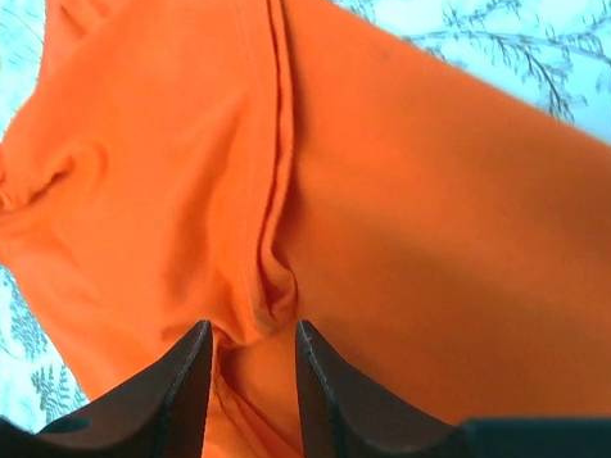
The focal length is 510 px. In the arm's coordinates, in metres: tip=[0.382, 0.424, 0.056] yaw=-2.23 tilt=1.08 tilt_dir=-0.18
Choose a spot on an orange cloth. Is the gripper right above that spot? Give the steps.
Orange cloth: pixel (229, 154)
Where the gripper would land: (310, 324)
Error right in the picture ≈ -0.029 m
Error up in the picture ≈ 0.060 m
Picture right, in the arm's axes = (cos(yaw), sin(yaw)) = (cos(-2.23), sin(-2.23)) = (-0.612, -0.790)
Picture up, in the arm's axes = (-sin(yaw), cos(yaw)) = (0.790, -0.612)
Move = error right × picture right + error up × picture up = -0.029 × (-0.612, -0.790) + 0.060 × (0.790, -0.612) = (0.065, -0.014) m
Goal = tip + move = (0.382, 0.424) + (0.065, -0.014) = (0.447, 0.410) m
Distance to move = √(0.065² + (-0.014)²) = 0.066 m
Lined up (within 0.02 m)? 0.066 ≥ 0.02, so no
